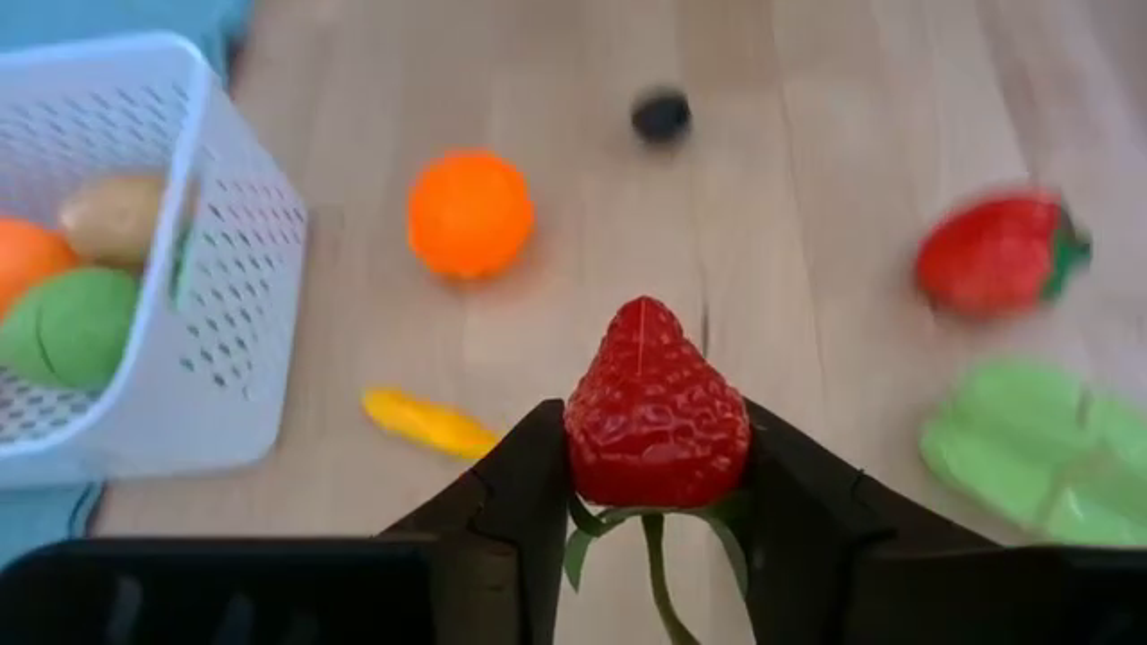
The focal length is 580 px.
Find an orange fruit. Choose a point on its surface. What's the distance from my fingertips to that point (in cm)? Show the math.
Where the fingertips would meet: pixel (632, 430), depth ≈ 11.0 cm
Orange fruit: pixel (472, 208), depth ≈ 22.1 cm
Ahead = object depth - fingertip depth = 22.1 - 11.0 = 11.1 cm
Right of the fingertips ≈ -5.1 cm
Down from the fingertips ≈ -6.5 cm
Straight-line distance = √(ahead² + right² + down²) = √(11.1² + (-5.1)² + (-6.5)²) = 13.8 cm
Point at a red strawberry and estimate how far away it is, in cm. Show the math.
Location: (655, 411)
Opposite edges: (619, 506), (700, 354)
Apparent span = √((700 - 619)² + (506 - 354)²) = 172 px
Actual span ≈ 2.6 cm
Depth = focal length × actual span / apparent span = 580 × 2.6 / 172 = 8.8 cm
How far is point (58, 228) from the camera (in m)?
0.282
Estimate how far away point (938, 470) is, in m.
0.188
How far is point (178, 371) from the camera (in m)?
0.173
